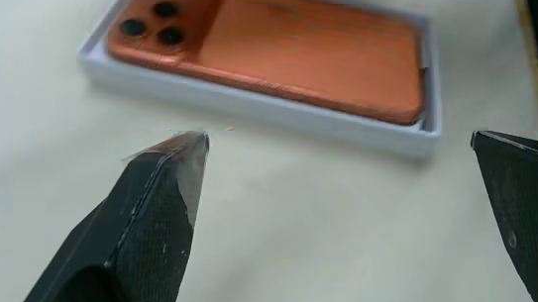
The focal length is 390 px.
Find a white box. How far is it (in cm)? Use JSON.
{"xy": [415, 140], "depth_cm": 17.8}
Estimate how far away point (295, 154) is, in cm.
17.1
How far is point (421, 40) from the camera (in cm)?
21.8
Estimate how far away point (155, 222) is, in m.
0.067
